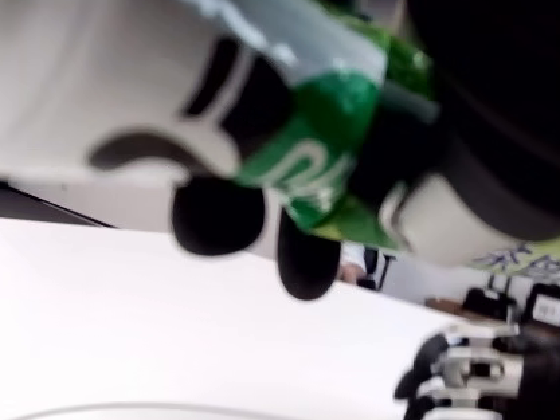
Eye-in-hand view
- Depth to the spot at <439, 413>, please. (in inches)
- I'd say 9.7 inches.
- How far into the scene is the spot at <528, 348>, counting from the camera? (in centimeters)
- It's 22.9 centimeters away.
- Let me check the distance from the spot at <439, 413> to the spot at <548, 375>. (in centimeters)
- Roughly 5.7 centimeters.
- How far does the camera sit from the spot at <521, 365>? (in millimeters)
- Looks like 223 millimeters.
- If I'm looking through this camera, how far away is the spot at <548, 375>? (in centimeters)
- About 21.6 centimeters.
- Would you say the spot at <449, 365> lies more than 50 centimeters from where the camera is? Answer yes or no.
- no
